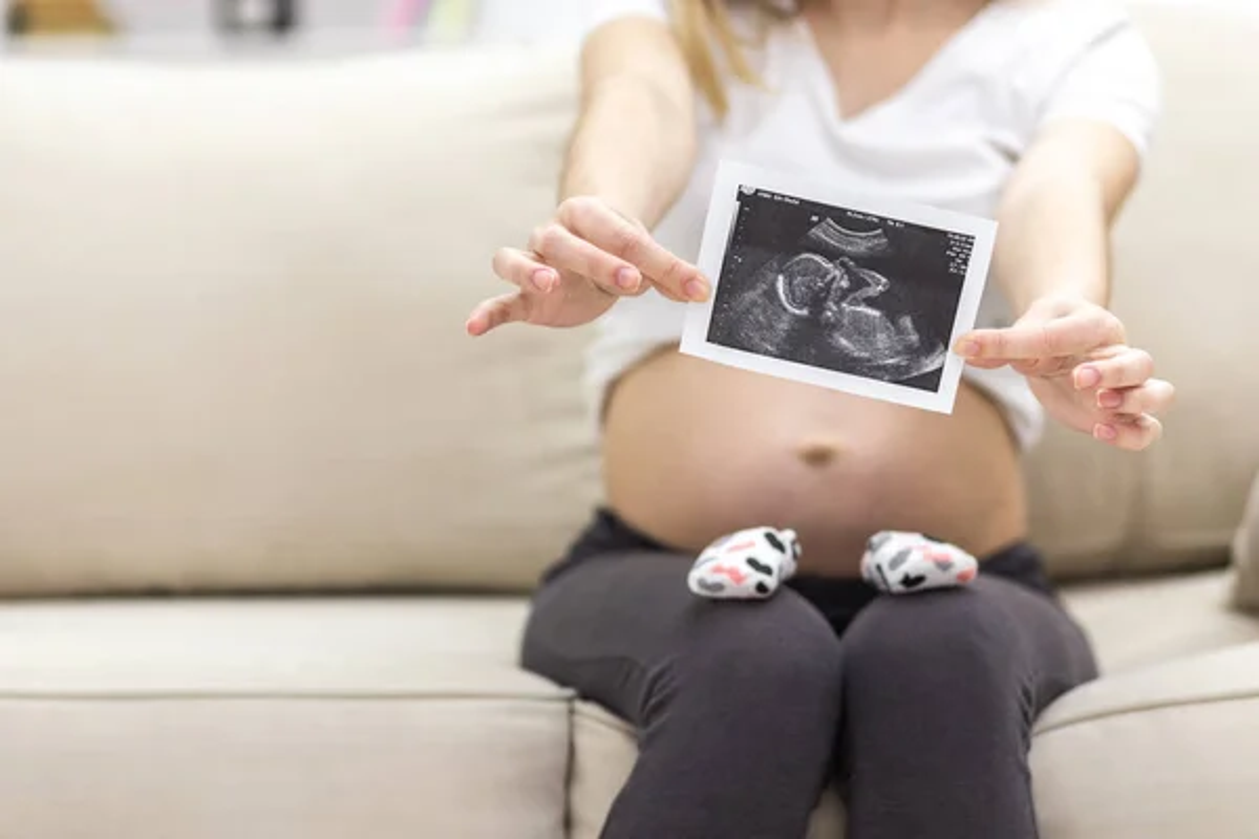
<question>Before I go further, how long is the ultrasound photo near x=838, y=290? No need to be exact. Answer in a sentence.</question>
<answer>The longest side of the ultrasound photo near x=838, y=290 is approximately 0.11 m.</answer>
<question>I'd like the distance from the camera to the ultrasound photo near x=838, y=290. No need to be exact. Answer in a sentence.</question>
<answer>The camera sees the ultrasound photo near x=838, y=290 at a depth of 0.95 m.</answer>
